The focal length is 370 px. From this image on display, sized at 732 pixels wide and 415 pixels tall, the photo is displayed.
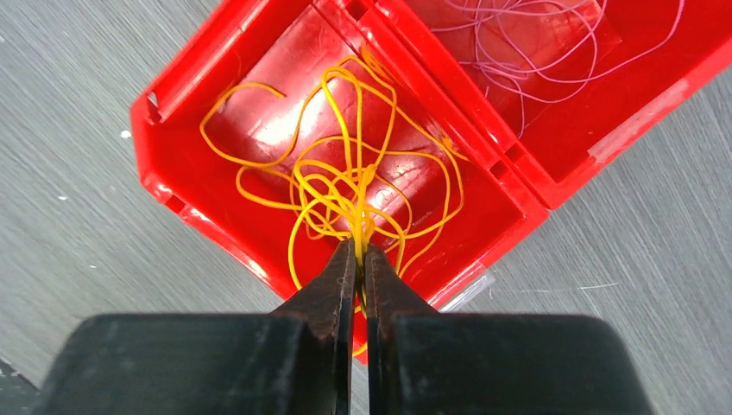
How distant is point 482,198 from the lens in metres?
0.199

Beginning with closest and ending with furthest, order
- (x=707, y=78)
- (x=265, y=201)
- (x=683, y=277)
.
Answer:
(x=707, y=78) → (x=265, y=201) → (x=683, y=277)

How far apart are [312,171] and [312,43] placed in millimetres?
75

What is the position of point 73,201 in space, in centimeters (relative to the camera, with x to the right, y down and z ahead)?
(-19.2, -0.5, 24.1)

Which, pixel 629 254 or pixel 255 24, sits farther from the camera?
pixel 629 254

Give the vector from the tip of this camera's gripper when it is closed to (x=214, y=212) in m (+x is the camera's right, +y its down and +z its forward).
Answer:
(-0.069, -0.015, 0.025)

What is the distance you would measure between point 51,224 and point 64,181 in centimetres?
3.3

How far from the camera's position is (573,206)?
0.839 feet

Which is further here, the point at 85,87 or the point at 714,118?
the point at 714,118

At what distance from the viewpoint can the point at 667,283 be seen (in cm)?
27.7

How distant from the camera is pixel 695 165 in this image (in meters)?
0.251

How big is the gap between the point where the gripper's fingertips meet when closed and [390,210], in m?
0.099

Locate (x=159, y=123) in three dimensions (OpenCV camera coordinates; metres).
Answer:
(-0.105, -0.043, 0.186)

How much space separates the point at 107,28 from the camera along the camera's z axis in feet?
0.699

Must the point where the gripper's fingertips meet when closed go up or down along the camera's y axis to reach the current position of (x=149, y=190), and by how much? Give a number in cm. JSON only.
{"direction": "up", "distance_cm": 2.5}

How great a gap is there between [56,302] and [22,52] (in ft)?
0.538

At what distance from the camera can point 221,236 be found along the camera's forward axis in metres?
0.172

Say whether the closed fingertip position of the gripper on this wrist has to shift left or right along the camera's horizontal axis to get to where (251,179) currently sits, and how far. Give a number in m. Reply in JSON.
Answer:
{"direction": "left", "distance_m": 0.069}

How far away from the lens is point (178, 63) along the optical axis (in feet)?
0.608

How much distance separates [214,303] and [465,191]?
19.0 centimetres

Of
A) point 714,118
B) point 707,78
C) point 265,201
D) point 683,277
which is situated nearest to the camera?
point 707,78

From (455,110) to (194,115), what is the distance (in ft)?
0.463

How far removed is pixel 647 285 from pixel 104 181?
38.8cm

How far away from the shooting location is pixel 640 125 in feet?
0.518

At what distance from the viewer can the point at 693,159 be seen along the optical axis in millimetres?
250

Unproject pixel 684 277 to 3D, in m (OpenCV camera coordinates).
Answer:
(0.236, 0.051, 0.276)
